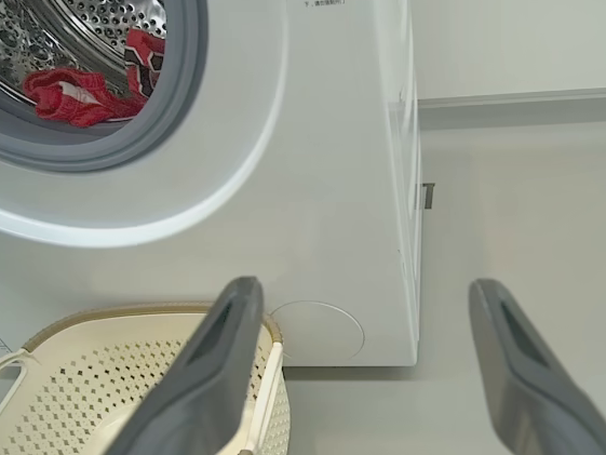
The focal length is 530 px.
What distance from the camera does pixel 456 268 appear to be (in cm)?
74.0

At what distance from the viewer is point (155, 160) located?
0.491m

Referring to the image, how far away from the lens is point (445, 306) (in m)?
0.684

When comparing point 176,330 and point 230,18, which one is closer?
point 230,18

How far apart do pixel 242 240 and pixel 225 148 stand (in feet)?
0.294

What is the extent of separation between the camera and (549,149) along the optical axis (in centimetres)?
95.3

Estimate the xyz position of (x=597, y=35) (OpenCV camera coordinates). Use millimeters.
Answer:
(513, -336, 889)

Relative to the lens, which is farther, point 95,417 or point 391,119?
point 95,417

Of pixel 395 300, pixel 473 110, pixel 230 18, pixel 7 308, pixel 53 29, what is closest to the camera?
pixel 230 18

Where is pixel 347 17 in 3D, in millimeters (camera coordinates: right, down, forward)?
(31, -144, 366)

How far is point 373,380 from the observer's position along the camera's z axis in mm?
611

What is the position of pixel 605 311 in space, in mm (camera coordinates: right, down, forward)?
(377, 105, 631)

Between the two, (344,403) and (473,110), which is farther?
(473,110)

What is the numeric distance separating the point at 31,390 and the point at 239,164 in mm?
329

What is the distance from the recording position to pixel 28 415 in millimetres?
551

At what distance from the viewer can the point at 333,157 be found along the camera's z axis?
0.434 m

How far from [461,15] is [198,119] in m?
0.643

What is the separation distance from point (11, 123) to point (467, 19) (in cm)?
73.3

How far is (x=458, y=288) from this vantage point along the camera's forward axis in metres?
0.708

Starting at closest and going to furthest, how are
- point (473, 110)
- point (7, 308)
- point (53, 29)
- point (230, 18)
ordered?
point (230, 18) → point (7, 308) → point (53, 29) → point (473, 110)

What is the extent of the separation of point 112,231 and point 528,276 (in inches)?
20.76

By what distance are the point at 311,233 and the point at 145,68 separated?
227mm

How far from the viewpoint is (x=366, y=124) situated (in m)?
0.413
